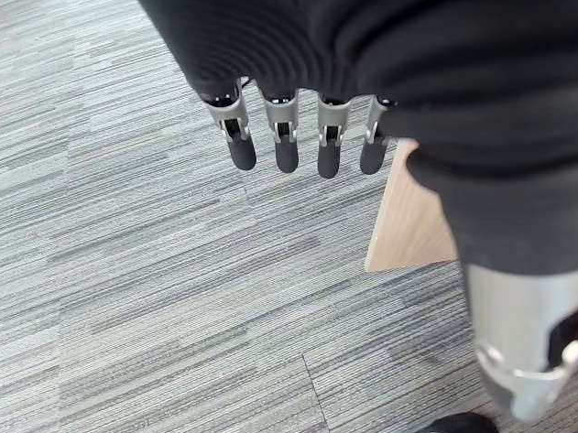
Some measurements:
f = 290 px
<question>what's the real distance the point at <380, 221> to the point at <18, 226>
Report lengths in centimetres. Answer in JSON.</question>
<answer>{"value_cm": 78.6}</answer>
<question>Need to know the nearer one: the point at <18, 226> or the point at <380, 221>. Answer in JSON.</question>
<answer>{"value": "point at <380, 221>"}</answer>
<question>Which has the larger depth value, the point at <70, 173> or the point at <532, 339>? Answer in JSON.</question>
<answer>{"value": "point at <70, 173>"}</answer>
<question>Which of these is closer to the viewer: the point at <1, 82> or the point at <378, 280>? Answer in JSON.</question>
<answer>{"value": "point at <378, 280>"}</answer>
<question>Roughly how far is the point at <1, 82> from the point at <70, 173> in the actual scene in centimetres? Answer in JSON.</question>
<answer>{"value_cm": 61.5}</answer>
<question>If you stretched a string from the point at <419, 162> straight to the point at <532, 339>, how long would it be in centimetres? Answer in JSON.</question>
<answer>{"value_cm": 5.8}</answer>
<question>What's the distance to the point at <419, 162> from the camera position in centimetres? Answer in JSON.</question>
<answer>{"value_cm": 6.8}</answer>
